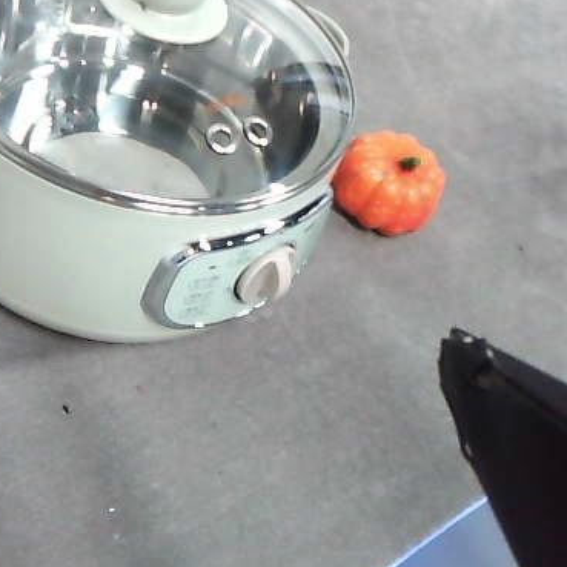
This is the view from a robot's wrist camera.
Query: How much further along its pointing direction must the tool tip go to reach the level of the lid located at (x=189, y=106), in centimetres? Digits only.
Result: 38.0
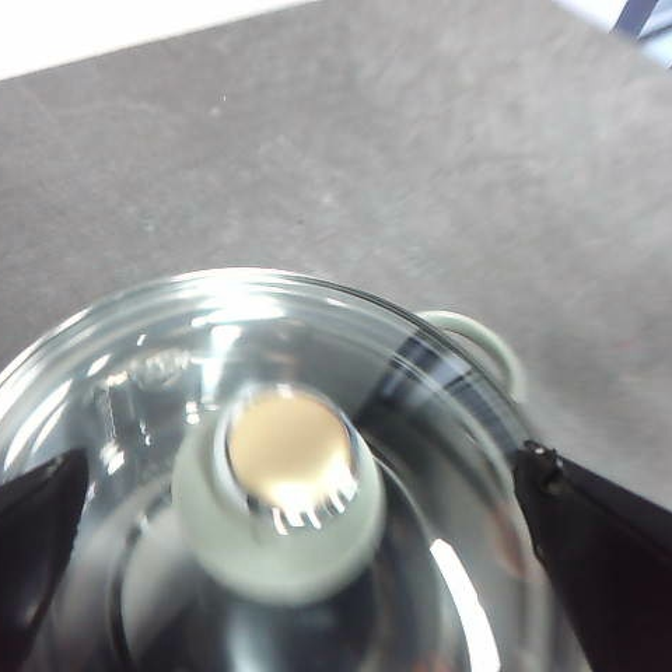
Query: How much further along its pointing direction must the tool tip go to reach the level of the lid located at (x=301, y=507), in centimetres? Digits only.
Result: 4.5
